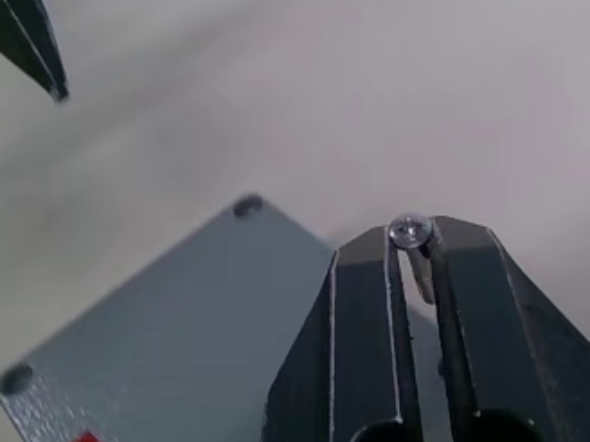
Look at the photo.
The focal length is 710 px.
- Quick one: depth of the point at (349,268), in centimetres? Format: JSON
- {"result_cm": 8.7}
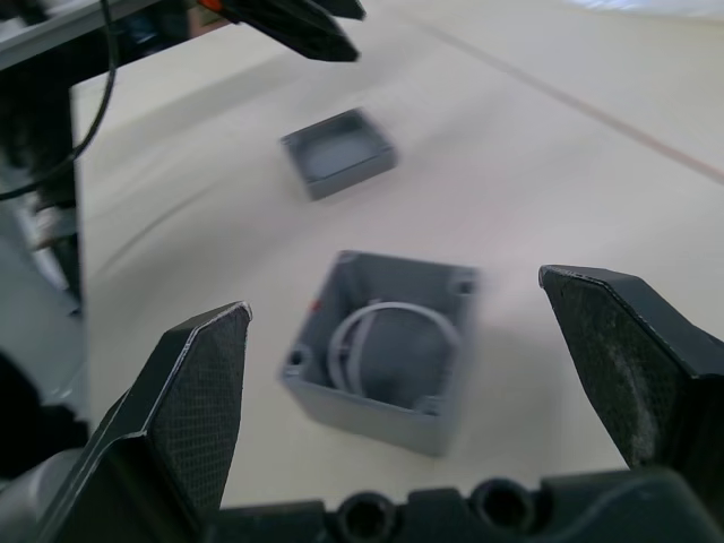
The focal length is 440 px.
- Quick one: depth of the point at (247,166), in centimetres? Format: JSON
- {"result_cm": 35.8}
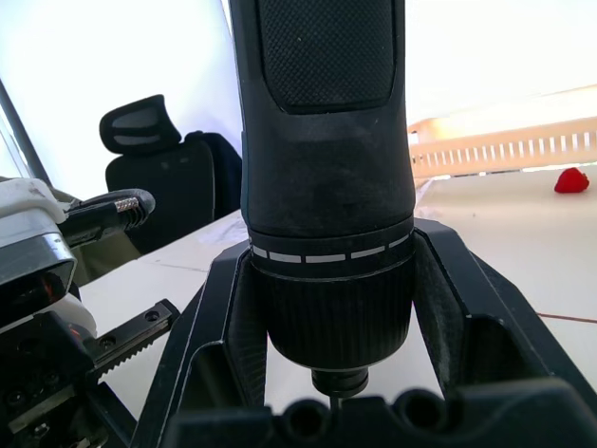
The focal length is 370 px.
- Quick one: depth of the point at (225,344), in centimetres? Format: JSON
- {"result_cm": 6.1}
